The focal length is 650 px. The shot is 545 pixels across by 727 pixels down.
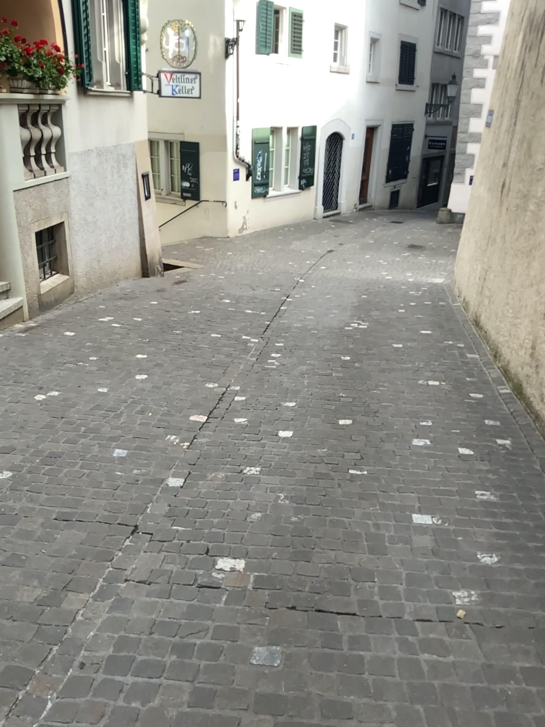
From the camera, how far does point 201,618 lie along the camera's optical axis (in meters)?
2.39

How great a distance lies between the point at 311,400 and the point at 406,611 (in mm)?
2522

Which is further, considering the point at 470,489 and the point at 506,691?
the point at 470,489

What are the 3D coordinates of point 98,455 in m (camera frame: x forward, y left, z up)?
(3.74, 1.01, -0.54)

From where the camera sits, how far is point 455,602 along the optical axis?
251 cm

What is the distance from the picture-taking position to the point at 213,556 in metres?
2.79

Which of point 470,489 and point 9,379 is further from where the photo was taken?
point 9,379

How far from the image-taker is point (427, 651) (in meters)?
2.24

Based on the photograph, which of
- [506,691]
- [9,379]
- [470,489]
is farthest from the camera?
[9,379]

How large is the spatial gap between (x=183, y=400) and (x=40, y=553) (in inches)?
81.3

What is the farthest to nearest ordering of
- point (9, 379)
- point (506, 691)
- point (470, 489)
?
point (9, 379) > point (470, 489) > point (506, 691)

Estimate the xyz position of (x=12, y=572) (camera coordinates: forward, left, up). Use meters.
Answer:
(2.62, 1.06, -0.85)

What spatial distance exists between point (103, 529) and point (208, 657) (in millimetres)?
998

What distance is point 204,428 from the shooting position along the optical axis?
427 centimetres

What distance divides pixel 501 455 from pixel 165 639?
2.53 m

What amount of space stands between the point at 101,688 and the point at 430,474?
225 cm

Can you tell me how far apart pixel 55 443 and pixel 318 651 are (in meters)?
2.26

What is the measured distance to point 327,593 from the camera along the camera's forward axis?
8.38 feet

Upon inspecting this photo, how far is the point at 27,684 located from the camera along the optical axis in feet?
6.68

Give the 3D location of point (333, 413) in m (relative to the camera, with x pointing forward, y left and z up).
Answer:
(4.66, -0.44, -0.36)

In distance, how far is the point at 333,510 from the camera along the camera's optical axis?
324 cm

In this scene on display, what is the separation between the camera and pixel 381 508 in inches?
129
